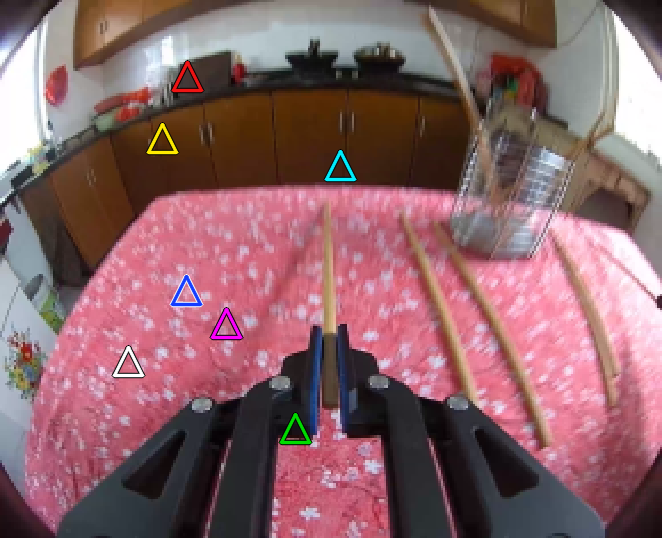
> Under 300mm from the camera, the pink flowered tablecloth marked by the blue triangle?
yes
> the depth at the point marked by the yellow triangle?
1074mm
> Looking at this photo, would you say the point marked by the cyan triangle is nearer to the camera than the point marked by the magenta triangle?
no
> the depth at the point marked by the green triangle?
61mm
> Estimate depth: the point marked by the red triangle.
1183mm
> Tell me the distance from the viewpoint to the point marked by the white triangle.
146mm
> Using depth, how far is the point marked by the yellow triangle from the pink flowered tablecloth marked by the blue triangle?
1411mm
